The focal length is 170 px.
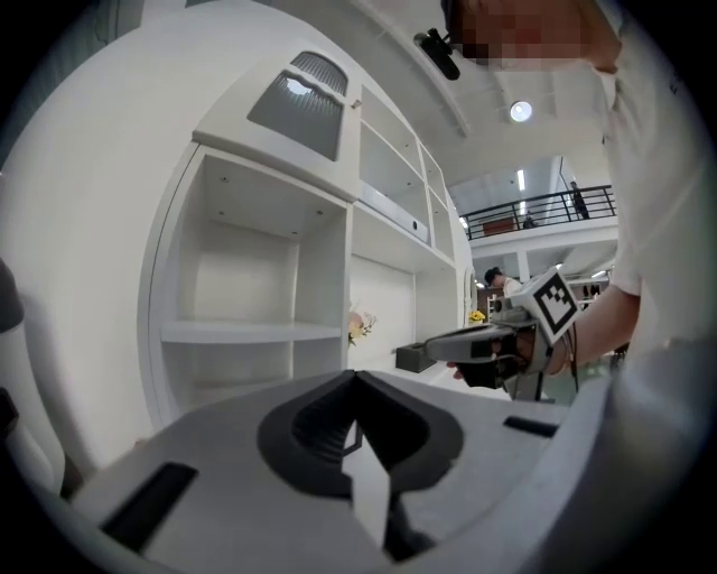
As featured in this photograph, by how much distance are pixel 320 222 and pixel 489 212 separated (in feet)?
18.17

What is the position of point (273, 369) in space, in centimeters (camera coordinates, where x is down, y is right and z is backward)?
(23.6, -23.7, -41.9)

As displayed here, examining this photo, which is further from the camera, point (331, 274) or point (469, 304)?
point (469, 304)

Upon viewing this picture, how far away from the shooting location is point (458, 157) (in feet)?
12.60

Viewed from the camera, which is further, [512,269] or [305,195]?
[512,269]

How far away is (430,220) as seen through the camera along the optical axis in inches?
24.16

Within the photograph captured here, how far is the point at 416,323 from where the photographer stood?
0.91 m

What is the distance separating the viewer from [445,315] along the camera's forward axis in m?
0.81

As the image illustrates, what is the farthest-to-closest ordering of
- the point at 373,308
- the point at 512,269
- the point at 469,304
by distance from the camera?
1. the point at 512,269
2. the point at 469,304
3. the point at 373,308

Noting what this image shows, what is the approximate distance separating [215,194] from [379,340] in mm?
713

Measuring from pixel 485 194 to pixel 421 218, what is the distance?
5.54m

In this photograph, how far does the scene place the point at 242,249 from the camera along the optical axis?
38.7 centimetres

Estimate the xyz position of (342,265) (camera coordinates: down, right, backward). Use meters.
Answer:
(-0.038, -0.029, -0.309)

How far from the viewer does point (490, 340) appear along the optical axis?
0.15 metres

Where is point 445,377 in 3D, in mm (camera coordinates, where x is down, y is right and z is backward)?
(398, 379, -635)

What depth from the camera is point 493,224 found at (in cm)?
370.8

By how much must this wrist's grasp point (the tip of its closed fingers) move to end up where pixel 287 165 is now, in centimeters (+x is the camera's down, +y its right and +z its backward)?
(-24.2, -11.8, -11.0)

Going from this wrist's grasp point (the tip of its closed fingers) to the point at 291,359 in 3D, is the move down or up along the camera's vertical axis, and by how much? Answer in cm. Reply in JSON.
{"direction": "down", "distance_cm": 16.4}

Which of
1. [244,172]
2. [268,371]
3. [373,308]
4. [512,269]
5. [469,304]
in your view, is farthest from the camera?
[512,269]

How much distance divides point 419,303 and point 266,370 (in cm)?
80.0

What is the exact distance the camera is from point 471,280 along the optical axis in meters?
2.04

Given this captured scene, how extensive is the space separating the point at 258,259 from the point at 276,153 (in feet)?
0.95

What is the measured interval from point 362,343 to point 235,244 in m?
0.54

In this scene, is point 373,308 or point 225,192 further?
point 373,308

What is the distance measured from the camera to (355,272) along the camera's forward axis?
0.65 m

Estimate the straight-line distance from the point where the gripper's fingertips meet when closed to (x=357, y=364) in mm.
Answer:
558

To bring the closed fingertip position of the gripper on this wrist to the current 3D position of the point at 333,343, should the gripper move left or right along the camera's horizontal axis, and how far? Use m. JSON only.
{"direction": "left", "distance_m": 0.054}
